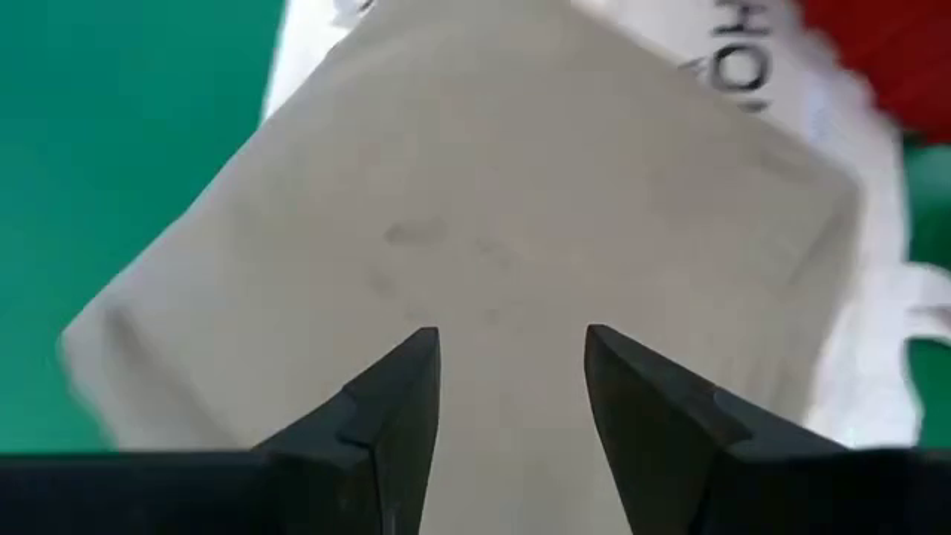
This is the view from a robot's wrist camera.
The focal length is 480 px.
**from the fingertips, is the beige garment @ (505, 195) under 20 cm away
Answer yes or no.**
yes

